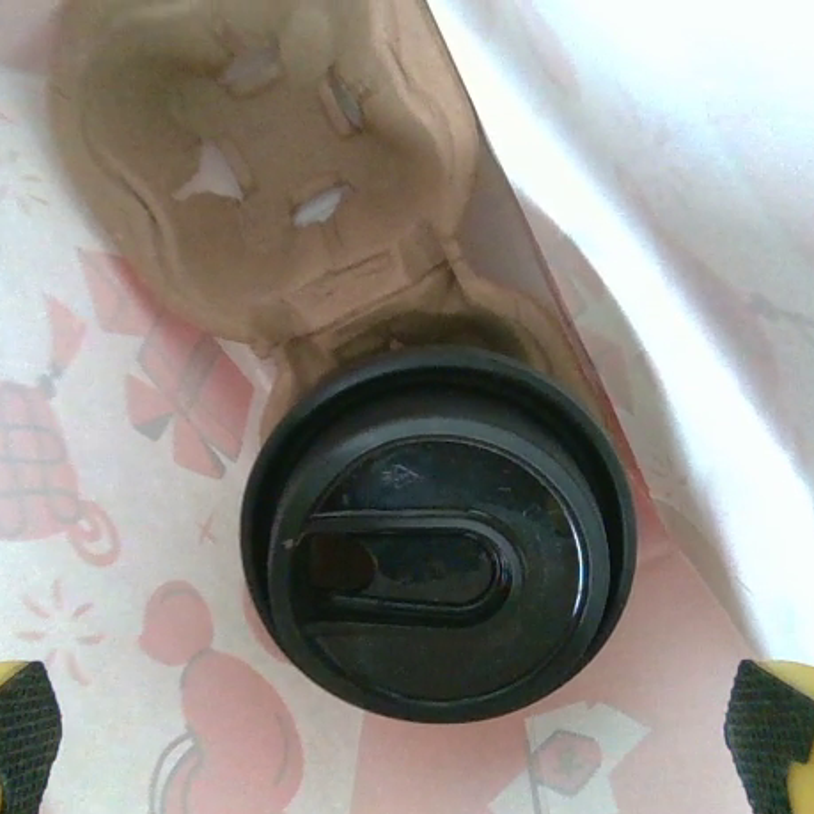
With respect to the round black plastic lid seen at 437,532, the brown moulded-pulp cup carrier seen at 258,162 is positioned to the left in the frame.
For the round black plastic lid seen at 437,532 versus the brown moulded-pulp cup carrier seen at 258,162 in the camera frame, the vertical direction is down.
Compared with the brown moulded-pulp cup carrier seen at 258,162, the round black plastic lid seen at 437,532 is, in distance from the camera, closer.
